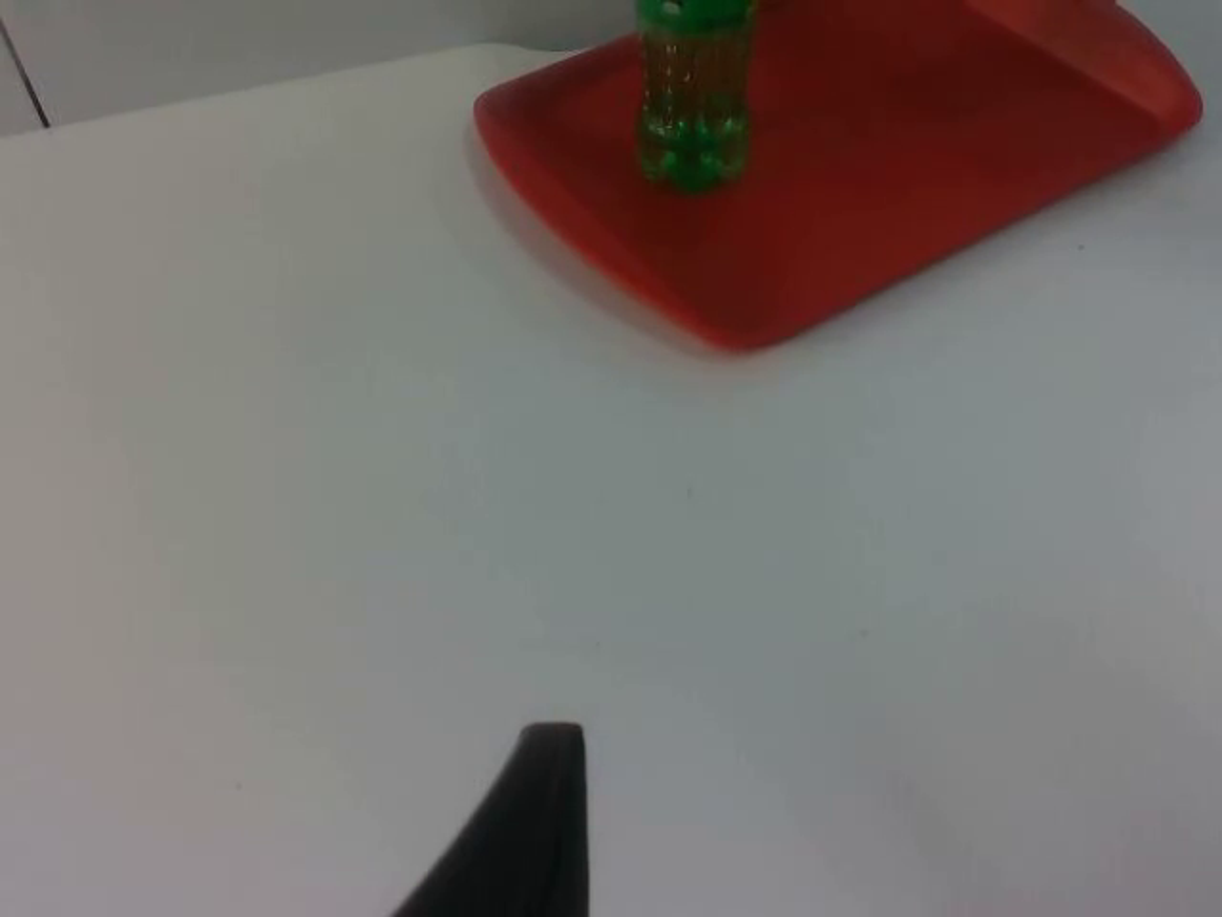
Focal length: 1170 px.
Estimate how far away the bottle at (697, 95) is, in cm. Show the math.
True span ~ 5.2 cm
Edge pixels: (644, 95), (745, 95)
Apparent span = 745 - 644 = 101 px
Distance from the camera = focal length * true span / apparent span = 1170 * 5.2 / 101 = 60.2 cm
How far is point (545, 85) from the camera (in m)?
0.691
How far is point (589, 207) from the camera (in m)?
0.600
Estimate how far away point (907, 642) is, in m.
0.460
